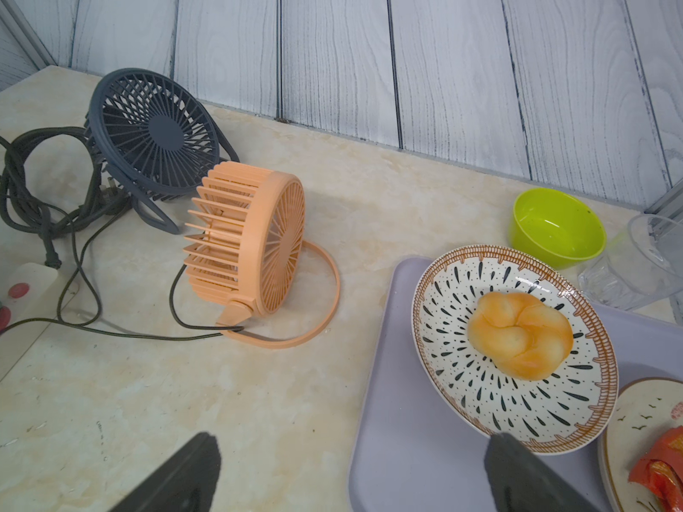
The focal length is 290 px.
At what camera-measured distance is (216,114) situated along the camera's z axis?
0.52m

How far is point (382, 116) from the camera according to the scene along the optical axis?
1.580 ft

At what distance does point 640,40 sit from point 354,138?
0.38 meters

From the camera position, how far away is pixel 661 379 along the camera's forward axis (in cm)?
25.9

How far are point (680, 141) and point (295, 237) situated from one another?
52.8cm

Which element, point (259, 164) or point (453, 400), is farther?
point (259, 164)

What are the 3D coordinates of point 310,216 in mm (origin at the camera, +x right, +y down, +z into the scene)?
(-41, -48, 400)

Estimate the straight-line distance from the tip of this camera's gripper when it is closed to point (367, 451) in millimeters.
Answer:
187

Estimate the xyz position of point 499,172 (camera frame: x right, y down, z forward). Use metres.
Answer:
(0.266, -0.129, 0.477)

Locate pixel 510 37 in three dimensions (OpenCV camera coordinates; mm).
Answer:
(214, -256, 368)

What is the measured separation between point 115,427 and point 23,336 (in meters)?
0.13

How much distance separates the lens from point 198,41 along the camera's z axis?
0.49 metres

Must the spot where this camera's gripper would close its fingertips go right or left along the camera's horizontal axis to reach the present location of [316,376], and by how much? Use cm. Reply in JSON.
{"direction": "left", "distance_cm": 3.0}

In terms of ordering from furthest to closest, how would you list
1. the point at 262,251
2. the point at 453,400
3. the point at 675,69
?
the point at 675,69
the point at 453,400
the point at 262,251

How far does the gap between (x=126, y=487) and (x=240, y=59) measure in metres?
0.54

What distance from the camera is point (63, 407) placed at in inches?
10.55

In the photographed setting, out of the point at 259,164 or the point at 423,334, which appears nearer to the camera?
the point at 423,334

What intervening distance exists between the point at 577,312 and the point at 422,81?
0.35 m

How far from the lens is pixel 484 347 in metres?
0.27

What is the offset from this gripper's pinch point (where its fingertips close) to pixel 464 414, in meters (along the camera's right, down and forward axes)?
(0.100, 0.070, 0.141)

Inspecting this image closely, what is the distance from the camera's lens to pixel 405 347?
0.977 ft

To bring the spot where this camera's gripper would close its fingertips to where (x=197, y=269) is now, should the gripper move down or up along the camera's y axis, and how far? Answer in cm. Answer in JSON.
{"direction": "up", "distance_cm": 4.5}

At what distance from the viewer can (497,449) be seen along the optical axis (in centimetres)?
8.4

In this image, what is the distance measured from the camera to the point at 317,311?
1.061 ft

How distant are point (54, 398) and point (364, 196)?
1.296ft

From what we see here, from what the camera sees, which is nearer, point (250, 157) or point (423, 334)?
point (423, 334)

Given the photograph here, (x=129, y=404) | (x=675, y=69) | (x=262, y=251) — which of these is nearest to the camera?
(x=262, y=251)
